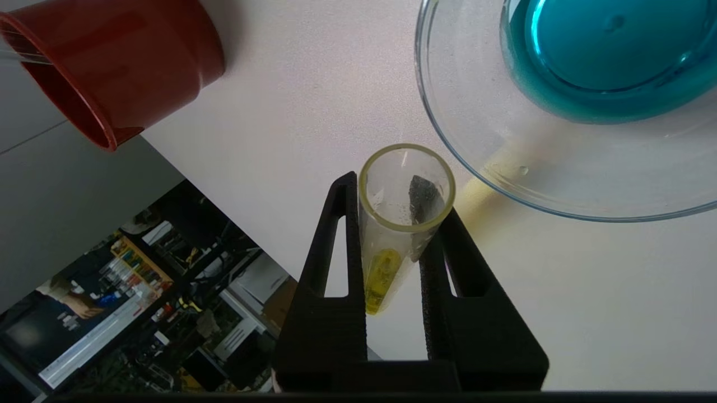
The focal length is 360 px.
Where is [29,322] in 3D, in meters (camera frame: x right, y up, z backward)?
(-2.650, -1.004, -2.915)

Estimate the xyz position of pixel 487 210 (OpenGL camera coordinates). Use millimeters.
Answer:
(69, -6, -189)

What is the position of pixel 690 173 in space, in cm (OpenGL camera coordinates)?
(9.0, 0.7, -9.6)

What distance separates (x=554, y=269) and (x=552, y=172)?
0.087 m

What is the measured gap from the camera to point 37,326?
2915 mm

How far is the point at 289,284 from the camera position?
251.8 cm

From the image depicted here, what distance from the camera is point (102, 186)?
0.649 m

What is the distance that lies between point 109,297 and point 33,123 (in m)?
2.055

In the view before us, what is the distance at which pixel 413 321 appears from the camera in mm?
331

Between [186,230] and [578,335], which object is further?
[186,230]

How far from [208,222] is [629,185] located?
172.4cm

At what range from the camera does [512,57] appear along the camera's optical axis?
12.9cm

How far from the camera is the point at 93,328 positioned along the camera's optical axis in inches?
86.88

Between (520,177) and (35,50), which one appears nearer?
(520,177)

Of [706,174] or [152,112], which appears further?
[152,112]

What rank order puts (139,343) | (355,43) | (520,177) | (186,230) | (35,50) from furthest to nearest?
(139,343) → (186,230) → (35,50) → (355,43) → (520,177)

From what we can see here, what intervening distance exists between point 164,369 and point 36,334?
61.70 inches

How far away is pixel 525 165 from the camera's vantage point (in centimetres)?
12.4

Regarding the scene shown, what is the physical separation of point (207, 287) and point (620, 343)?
190.3cm

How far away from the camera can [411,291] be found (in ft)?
0.974

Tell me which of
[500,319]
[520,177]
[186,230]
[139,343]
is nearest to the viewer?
[500,319]

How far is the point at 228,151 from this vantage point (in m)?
0.344

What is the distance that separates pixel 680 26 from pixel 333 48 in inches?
5.33
